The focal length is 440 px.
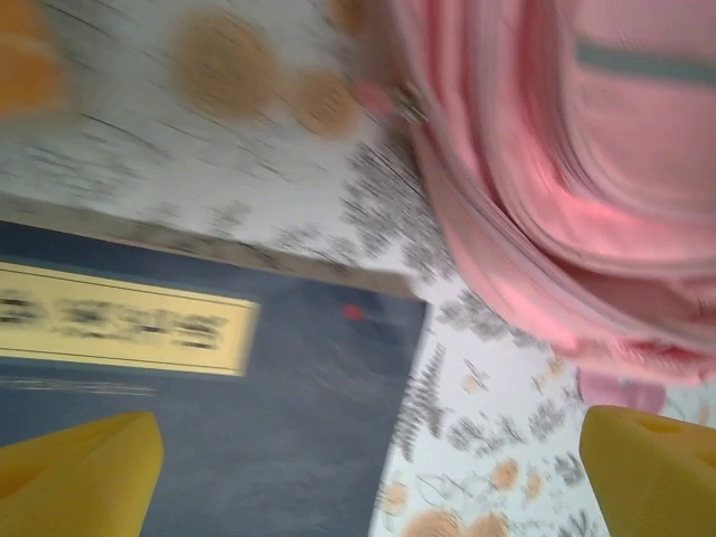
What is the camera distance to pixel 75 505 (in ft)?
0.226

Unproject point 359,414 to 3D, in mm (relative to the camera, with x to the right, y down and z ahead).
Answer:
(-1, 65, 196)

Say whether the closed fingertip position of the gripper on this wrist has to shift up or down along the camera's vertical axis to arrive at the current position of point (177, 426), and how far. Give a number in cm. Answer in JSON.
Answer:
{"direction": "down", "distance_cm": 2.6}

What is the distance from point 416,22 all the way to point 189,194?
0.339ft

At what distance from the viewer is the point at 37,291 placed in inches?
5.49

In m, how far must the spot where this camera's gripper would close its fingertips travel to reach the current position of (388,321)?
0.099

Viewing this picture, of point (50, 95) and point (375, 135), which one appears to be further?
point (375, 135)

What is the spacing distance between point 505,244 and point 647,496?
11.6 cm

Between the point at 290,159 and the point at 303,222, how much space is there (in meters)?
0.026

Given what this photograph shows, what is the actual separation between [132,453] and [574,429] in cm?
26.7

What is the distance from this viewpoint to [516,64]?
0.158 meters

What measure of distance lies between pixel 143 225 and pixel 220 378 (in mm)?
64

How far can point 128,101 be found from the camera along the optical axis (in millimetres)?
152

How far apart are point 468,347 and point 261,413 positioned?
111mm

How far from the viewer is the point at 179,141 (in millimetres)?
160

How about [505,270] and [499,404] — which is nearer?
[505,270]

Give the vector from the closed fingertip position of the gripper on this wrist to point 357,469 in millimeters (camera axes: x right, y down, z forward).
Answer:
(-4, 57, 105)

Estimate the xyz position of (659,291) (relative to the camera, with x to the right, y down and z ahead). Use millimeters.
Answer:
(149, 11, 216)

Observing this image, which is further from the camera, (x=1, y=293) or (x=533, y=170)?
(x=533, y=170)

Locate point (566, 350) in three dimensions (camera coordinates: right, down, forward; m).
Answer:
(0.103, 0.041, 0.219)

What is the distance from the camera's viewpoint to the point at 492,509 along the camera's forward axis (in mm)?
249

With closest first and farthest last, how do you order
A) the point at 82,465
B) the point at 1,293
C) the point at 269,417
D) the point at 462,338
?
the point at 82,465
the point at 1,293
the point at 269,417
the point at 462,338

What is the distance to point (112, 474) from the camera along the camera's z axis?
78mm

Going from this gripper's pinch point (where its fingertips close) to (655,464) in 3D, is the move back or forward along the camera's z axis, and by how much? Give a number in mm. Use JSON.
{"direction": "back", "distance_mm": 23}

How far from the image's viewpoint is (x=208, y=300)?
0.161m

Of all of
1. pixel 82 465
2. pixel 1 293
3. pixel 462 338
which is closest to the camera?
pixel 82 465

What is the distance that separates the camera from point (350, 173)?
0.190m
